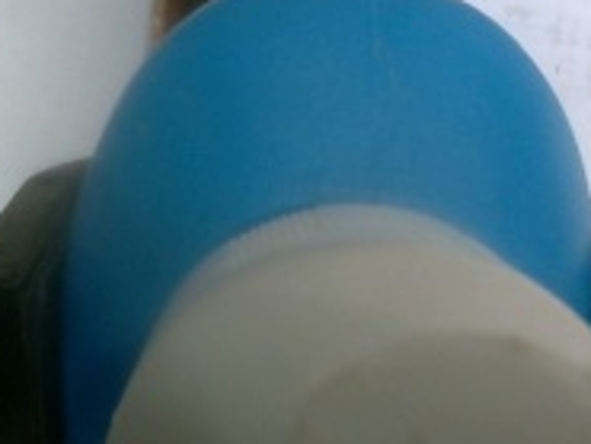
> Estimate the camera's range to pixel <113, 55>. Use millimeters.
roughly 394 mm
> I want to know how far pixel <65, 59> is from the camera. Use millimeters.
roughly 392 mm
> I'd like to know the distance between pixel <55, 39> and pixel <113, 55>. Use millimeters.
roughly 35 mm
